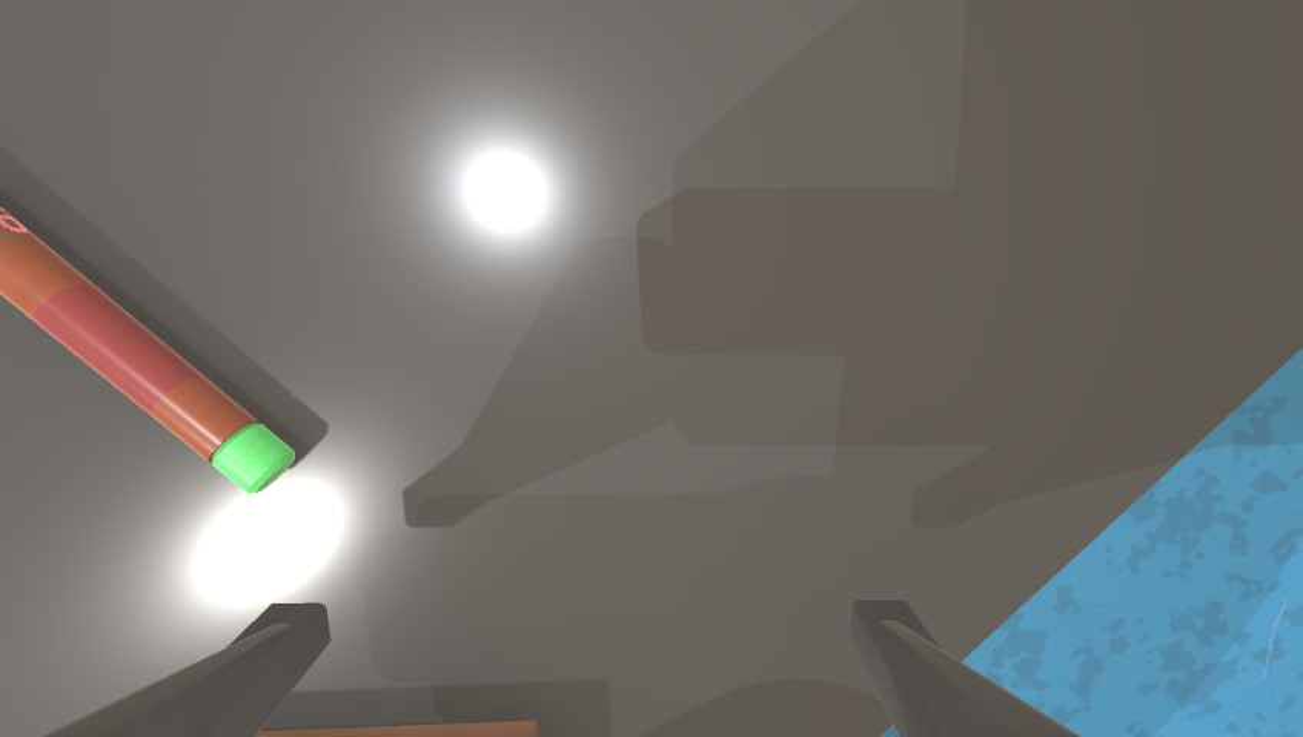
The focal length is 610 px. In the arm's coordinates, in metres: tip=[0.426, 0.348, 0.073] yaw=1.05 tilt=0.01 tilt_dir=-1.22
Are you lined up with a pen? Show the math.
Pen: at (137, 361)
Going straight down, the gripper lands at: (600, 559)
Error right in the image ≈ -0.077 m
Error up in the image ≈ 0.042 m
Image right, in the arm's axes = (cos(yaw), sin(yaw)) = (cos(1.05), sin(1.05)) = (0.498, 0.867)
Image up, in the arm's axes = (-sin(yaw), cos(yaw)) = (-0.867, 0.498)
Move = error right × image right + error up × image up = -0.077 × (0.498, 0.867) + 0.042 × (-0.867, 0.498) = (-0.075, -0.046) m
Goal = tip + move = (0.426, 0.348) + (-0.075, -0.046) = (0.351, 0.302) m
Distance to move = √((-0.075)² + (-0.046)²) = 0.088 m
Lined up (within 0.02 m)? 0.088 ≥ 0.02, so no
